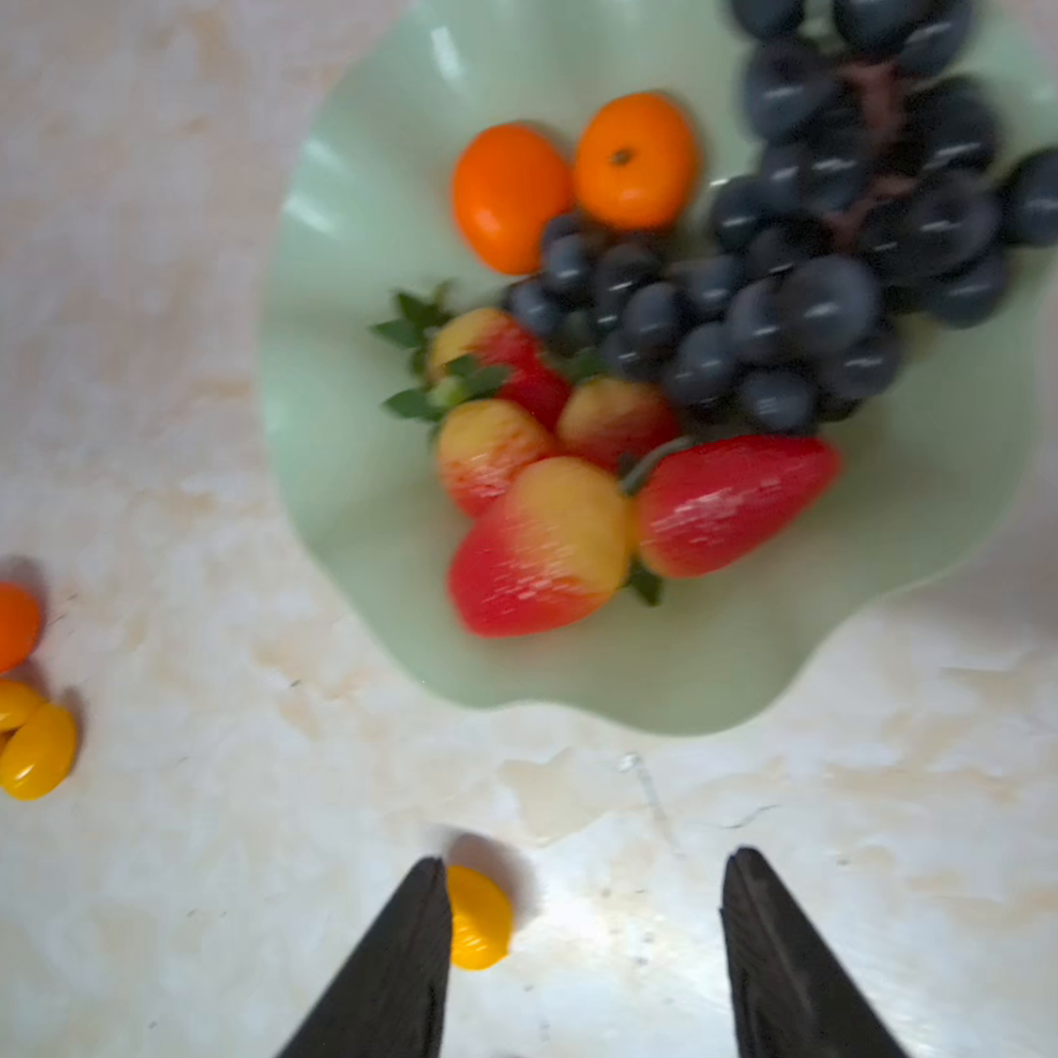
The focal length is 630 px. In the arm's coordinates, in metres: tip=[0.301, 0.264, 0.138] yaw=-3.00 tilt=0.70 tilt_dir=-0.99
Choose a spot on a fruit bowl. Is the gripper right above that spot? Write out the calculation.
Fruit bowl: pixel (684, 684)
Spot straight below the gripper: (705, 747)
Gap right in the picture ≈ 0.003 m
Gap up in the picture ≈ 0.024 m
Picture right, in the arm's axes = (cos(yaw), sin(yaw)) = (cos(-3.00), sin(-3.00)) = (-0.990, -0.141)
Picture up, in the arm's axes = (-sin(yaw), cos(yaw)) = (0.141, -0.990)
Move = gap right × picture right + gap up × picture up = 0.003 × (-0.990, -0.141) + 0.024 × (0.141, -0.990) = (0.000, -0.024) m
Target = tip + move = (0.301, 0.264) + (0.000, -0.024) = (0.301, 0.240) m
Distance to move = √(0.000² + (-0.024)²) = 0.024 m
Lined up (within 0.02 m)? 0.024 ≥ 0.02, so no
